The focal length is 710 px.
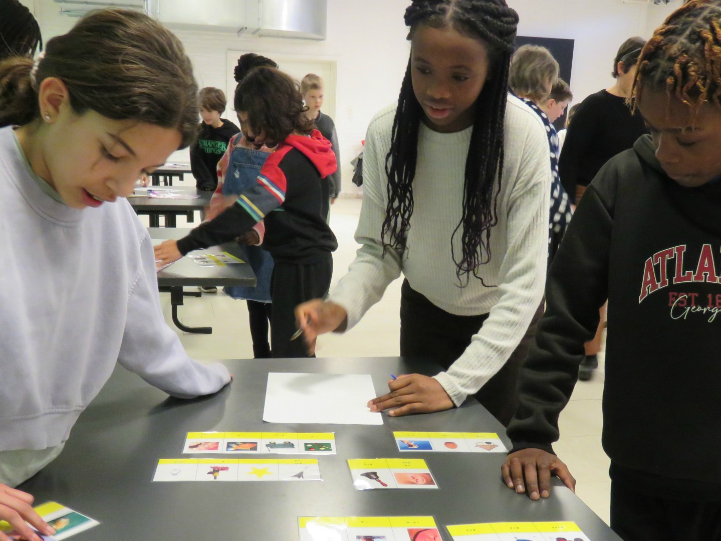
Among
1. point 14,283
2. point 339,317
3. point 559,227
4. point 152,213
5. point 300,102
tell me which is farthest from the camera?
point 152,213

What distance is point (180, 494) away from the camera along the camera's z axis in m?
0.92

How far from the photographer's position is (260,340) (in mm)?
3003

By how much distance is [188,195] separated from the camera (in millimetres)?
4536

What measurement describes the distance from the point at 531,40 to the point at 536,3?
1.95 feet

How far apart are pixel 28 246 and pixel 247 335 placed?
128 inches

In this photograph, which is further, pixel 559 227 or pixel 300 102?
pixel 300 102

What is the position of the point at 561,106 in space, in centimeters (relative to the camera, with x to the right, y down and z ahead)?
(114, -93, 398)

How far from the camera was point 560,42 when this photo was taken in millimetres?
11228

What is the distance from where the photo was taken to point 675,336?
3.36ft

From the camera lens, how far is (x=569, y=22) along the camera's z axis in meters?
11.4

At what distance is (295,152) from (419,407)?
1.44 m

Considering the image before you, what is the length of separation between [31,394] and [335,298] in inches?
24.9

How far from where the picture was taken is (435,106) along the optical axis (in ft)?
4.19

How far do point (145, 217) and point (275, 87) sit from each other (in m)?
3.80

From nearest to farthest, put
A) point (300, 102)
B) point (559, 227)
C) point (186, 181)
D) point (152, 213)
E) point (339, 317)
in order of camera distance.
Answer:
1. point (339, 317)
2. point (559, 227)
3. point (300, 102)
4. point (152, 213)
5. point (186, 181)

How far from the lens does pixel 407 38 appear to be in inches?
56.7

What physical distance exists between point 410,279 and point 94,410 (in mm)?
665

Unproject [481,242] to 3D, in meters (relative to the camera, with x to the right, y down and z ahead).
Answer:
(0.23, -0.05, 1.34)

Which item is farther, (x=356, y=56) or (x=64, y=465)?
(x=356, y=56)

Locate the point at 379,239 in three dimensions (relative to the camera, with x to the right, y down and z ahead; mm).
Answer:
(39, -64, 1472)

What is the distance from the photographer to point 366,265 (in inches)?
57.2

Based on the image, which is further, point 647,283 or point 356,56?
point 356,56
